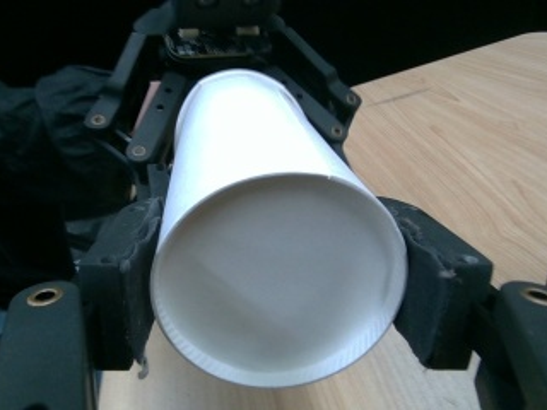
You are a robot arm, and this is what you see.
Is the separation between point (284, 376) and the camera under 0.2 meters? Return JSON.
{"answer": true}
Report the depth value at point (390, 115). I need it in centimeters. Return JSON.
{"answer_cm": 45.7}
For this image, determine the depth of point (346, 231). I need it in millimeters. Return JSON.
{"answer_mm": 78}
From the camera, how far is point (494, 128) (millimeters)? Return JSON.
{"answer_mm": 392}
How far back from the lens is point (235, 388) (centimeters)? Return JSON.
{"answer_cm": 22.9}
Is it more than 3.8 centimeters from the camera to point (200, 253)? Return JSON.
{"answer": true}
